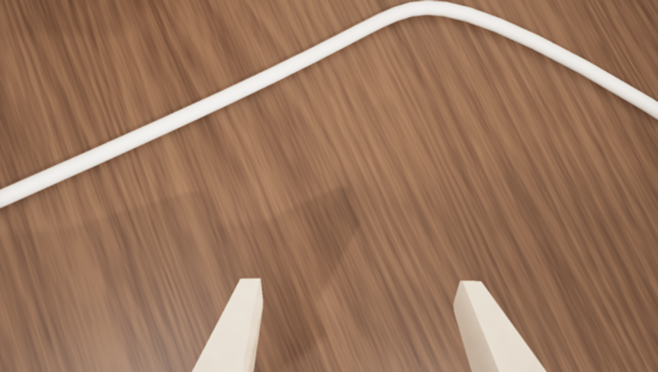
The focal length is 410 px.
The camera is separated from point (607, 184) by 16.4 cm.
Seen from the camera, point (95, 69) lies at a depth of 14.9 cm.
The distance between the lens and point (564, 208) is 16.0 cm.
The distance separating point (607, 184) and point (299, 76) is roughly 13.1 cm.
